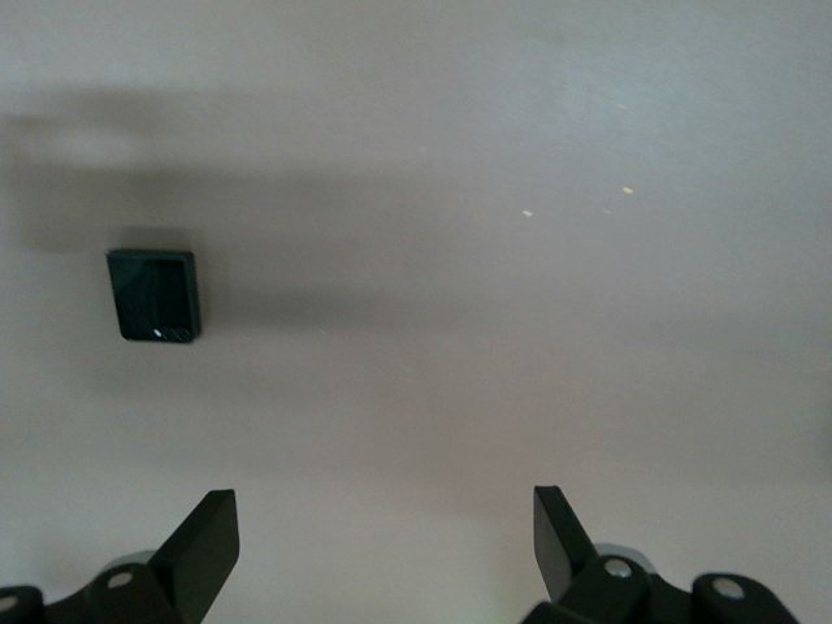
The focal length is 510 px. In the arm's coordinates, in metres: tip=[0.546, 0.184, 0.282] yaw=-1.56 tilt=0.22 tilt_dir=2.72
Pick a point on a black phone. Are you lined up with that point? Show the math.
Black phone: at (154, 282)
Spot straight below the gripper: (433, 280)
Error right in the image ≈ -0.242 m
Error up in the image ≈ 0.001 m
Image right, in the arm's axes = (cos(yaw), sin(yaw)) = (cos(-1.56), sin(-1.56)) = (0.011, -1.000)
Image up, in the arm's axes = (-sin(yaw), cos(yaw)) = (1.000, 0.011)
Move = error right × image right + error up × image up = -0.242 × (0.011, -1.000) + 0.001 × (1.000, 0.011) = (-0.002, 0.242) m
Target = tip + move = (0.546, 0.184) + (-0.002, 0.242) = (0.544, 0.426) m
Length of the move = √((-0.002)² + 0.242²) = 0.242 m
Lined up (within 0.02 m)? 0.242 ≥ 0.02, so no
